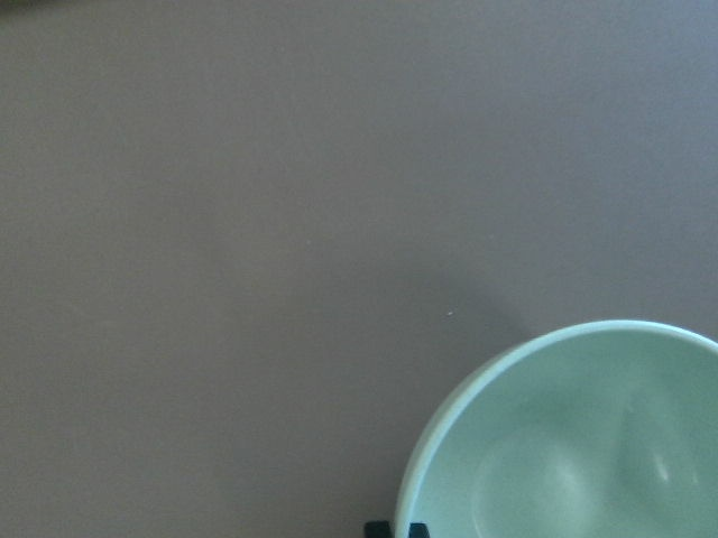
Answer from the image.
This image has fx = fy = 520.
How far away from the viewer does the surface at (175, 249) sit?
0.219 meters
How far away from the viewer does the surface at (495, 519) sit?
0.197 meters
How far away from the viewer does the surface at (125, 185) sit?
0.219 meters
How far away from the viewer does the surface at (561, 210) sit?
0.240 meters
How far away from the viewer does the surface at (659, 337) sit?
0.174 meters
